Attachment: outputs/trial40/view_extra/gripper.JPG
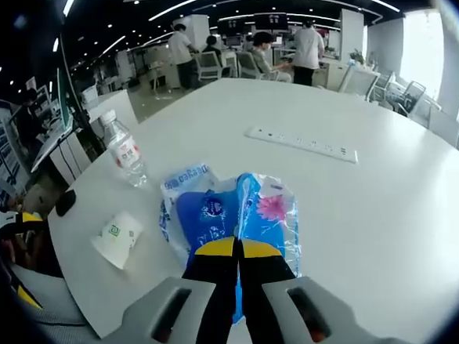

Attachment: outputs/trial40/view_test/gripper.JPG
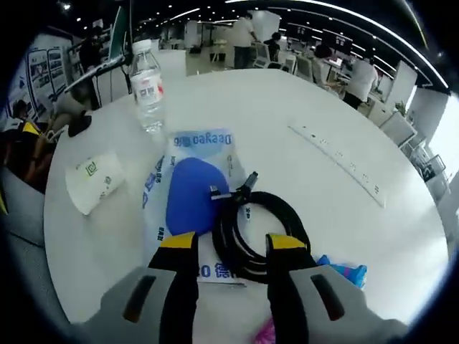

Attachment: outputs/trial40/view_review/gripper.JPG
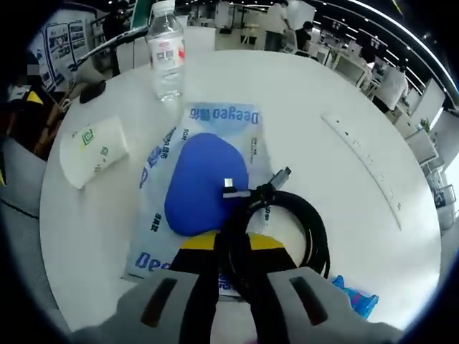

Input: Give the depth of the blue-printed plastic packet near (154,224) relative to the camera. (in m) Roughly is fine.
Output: 0.11 m
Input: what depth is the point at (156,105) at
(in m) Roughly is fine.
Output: 0.22 m
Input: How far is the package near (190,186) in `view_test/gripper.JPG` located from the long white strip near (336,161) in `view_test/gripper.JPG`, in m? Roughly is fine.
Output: 0.28 m
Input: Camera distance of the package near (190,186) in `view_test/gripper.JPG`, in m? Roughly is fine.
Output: 0.17 m
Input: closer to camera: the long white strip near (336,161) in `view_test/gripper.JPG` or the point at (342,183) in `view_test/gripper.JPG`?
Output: the point at (342,183) in `view_test/gripper.JPG`
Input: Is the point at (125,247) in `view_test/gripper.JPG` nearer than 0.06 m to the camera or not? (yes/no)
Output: no
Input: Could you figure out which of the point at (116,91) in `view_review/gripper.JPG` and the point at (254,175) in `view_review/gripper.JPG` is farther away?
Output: the point at (116,91) in `view_review/gripper.JPG`
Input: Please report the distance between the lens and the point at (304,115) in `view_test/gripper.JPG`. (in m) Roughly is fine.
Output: 0.36 m
